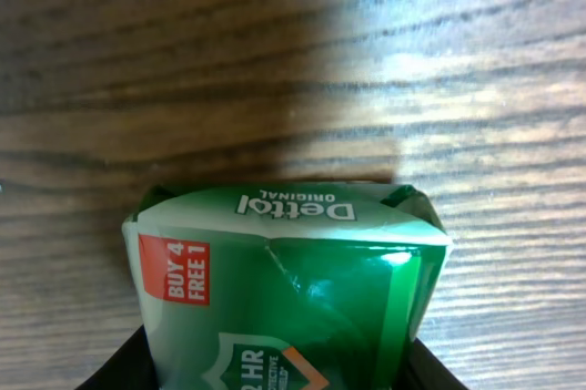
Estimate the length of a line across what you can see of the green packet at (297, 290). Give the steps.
Physical span: about 5.0 cm
Endpoints: (138, 290), (432, 290)
Span in pixels = 432 - 138 = 294 px
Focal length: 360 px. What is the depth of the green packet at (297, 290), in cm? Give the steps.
Depth = focal length * physical span / span in pixels = 360 * 5.0 / 294 = 6.1 cm
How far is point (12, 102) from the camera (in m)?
0.069
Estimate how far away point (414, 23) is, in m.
0.065
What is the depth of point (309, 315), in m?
0.060
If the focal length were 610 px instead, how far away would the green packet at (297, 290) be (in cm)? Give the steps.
Depth = focal length * physical span / span in pixels = 610 * 5.0 / 294 = 10.4 cm
